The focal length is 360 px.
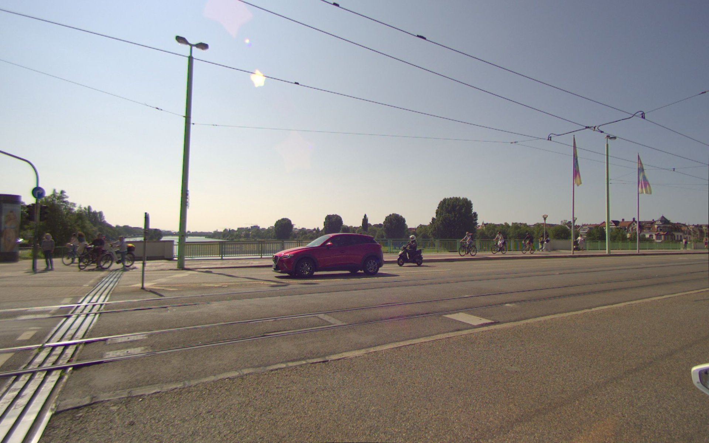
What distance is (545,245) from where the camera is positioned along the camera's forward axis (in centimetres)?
3508

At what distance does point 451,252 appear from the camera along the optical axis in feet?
79.5

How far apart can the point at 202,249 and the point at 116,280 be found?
10.9m

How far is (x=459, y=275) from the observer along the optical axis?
11.6 meters

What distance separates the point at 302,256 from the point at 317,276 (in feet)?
4.43

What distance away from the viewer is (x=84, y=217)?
4425 centimetres

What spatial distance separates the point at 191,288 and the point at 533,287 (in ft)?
28.4

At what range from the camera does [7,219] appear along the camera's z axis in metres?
26.9

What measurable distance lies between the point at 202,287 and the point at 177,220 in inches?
378

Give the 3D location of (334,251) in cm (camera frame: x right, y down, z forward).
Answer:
(-79, 94, 1290)

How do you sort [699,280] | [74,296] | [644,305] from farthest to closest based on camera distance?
[699,280] → [74,296] → [644,305]

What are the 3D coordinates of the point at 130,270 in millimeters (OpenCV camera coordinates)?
(-9590, 1874, 15368)

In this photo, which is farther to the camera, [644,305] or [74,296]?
[74,296]

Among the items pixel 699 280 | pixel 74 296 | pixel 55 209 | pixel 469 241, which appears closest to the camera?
pixel 74 296

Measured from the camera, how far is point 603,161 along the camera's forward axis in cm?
3459

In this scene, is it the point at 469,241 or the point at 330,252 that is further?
the point at 469,241

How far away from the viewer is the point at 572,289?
9.00 m

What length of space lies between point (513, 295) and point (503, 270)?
17.6ft

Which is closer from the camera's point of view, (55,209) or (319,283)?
(319,283)

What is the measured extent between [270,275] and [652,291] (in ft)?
35.4

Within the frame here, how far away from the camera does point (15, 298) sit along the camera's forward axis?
7544mm

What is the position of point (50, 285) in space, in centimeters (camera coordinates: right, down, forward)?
(-814, 156, 963)

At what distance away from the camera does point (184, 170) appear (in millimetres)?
17642
